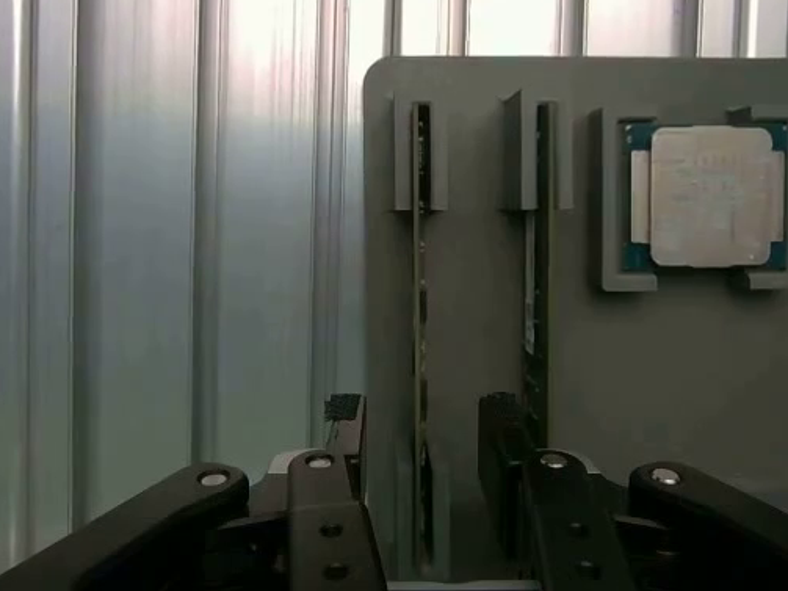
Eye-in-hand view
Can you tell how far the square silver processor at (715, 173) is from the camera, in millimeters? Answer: 188
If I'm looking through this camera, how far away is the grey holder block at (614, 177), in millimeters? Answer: 190
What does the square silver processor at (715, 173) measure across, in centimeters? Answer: 4.3
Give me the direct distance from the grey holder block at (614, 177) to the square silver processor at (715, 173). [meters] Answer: 0.030
